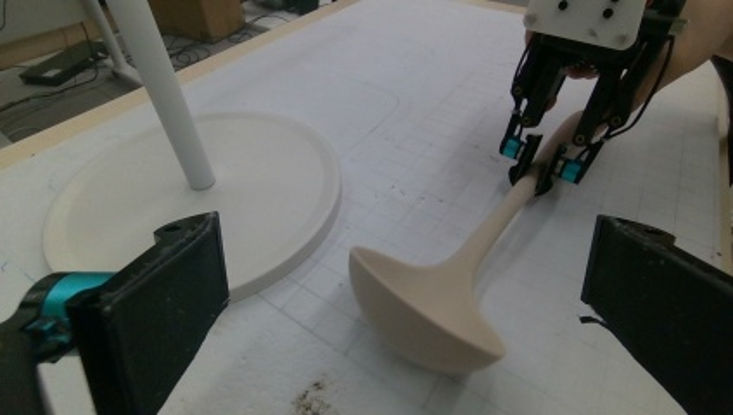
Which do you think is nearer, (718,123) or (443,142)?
(443,142)

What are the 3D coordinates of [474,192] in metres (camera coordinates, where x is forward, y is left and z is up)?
(0.294, -0.086, 0.011)

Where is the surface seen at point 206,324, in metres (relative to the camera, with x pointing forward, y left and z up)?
(0.081, 0.034, -0.026)

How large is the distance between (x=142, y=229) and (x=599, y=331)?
0.935ft

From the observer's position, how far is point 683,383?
69 mm

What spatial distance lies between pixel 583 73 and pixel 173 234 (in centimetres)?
28.5

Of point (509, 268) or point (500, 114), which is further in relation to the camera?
point (500, 114)

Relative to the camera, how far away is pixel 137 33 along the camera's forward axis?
0.653ft

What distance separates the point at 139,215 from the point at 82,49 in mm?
2271

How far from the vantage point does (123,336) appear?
0.056 meters

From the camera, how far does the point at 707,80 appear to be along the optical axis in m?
0.446

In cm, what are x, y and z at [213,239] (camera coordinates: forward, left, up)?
(8.4, 3.4, -0.7)

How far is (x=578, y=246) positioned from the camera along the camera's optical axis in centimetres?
25.3

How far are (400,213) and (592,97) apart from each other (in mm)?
146

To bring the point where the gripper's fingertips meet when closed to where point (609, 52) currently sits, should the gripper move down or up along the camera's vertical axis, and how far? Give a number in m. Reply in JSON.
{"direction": "up", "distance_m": 0.099}

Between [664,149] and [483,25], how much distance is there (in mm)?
350

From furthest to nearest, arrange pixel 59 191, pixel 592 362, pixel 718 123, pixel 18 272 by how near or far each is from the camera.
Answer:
pixel 718 123 → pixel 59 191 → pixel 18 272 → pixel 592 362

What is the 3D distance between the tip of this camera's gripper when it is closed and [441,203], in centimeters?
17.8

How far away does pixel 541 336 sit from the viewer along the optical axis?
8.02 inches

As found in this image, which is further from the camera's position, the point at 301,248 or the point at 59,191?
the point at 59,191

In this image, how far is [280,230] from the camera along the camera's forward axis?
247mm

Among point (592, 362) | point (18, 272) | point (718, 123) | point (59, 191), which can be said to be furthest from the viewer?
point (718, 123)

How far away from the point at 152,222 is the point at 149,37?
117 millimetres

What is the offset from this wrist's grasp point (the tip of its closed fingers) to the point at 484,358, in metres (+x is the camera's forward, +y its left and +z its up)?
(0.046, -0.040, -0.058)

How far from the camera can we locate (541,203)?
11.23 inches

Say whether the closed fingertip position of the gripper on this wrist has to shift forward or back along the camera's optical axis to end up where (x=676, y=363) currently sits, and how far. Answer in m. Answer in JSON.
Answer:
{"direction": "back", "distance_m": 0.042}

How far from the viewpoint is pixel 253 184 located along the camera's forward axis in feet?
0.923
